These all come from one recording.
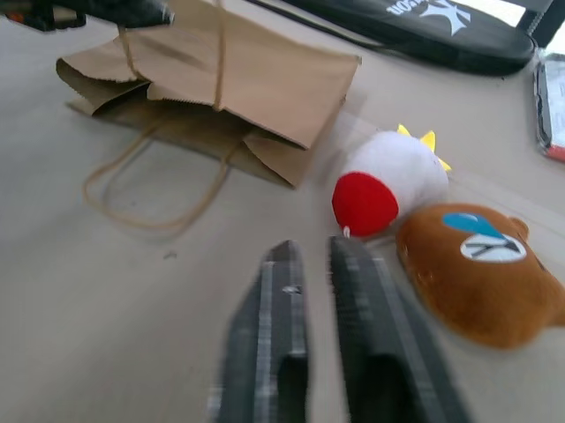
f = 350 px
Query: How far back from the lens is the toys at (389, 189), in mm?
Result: 228 mm
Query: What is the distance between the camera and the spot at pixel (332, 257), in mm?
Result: 88 mm
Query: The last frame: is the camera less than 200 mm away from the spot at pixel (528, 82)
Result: No
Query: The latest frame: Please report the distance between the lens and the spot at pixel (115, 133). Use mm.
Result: 289 mm
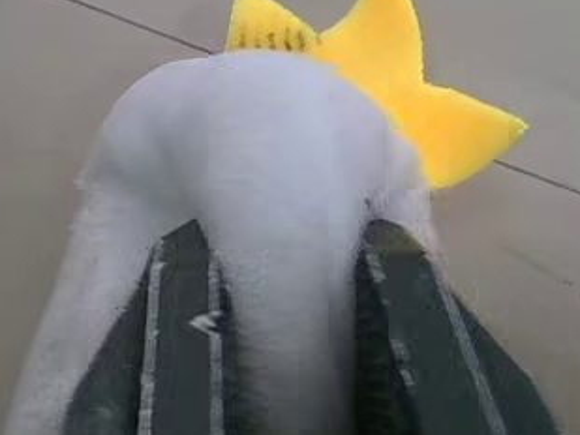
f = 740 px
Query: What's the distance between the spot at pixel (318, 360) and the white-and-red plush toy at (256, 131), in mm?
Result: 26 mm
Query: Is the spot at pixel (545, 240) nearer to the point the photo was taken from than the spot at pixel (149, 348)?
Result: No
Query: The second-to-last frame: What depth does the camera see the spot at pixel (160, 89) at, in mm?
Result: 280 mm
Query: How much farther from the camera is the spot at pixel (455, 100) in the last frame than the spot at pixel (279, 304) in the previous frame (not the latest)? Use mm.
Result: 49 mm
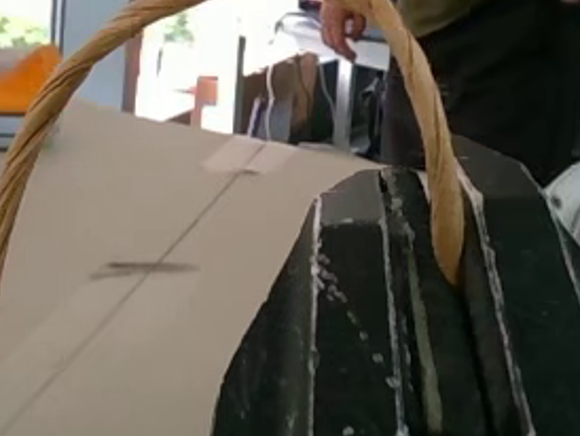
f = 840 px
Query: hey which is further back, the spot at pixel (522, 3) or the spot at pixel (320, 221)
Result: The spot at pixel (522, 3)
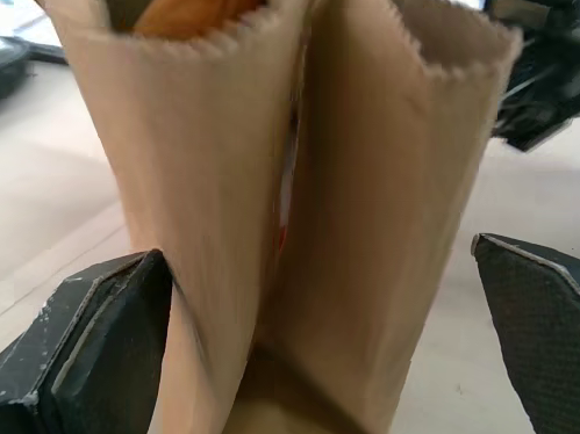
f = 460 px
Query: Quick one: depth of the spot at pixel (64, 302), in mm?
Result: 67 mm
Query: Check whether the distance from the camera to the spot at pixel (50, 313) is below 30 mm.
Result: No
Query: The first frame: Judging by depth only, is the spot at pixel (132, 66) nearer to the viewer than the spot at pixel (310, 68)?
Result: Yes
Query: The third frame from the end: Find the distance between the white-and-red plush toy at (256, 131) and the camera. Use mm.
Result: 84 mm
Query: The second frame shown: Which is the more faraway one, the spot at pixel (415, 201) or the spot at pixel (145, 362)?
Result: The spot at pixel (415, 201)
